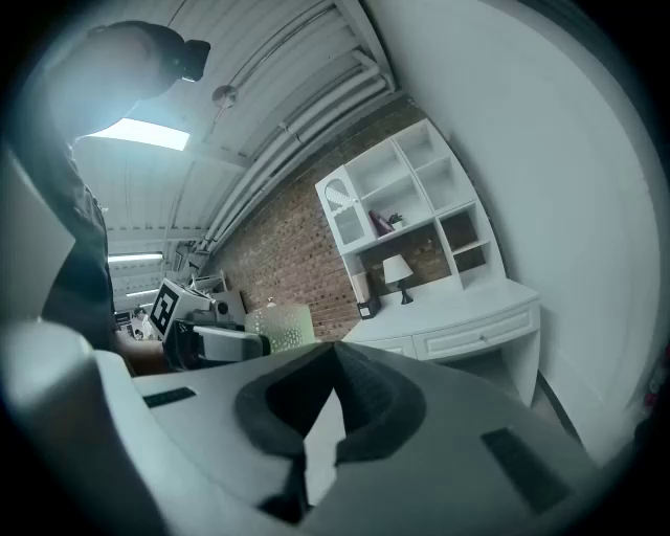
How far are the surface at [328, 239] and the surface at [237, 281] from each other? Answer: 82.1 inches
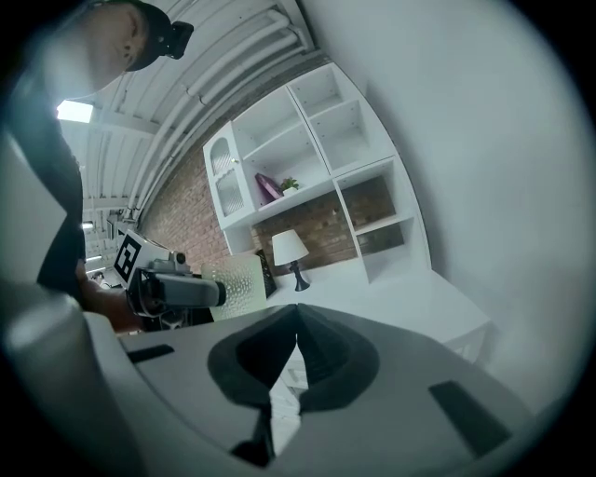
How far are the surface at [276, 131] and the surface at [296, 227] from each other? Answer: 27.6 inches
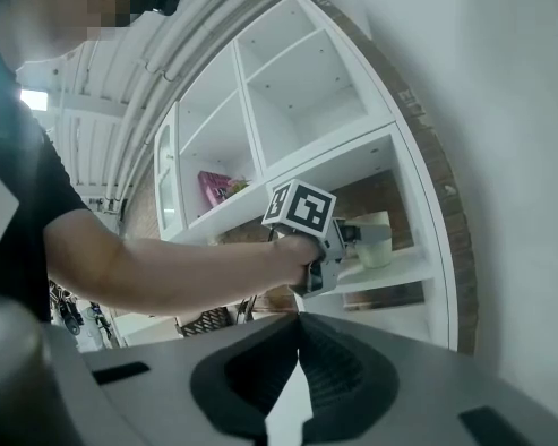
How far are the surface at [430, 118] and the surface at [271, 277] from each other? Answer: 25.8 inches
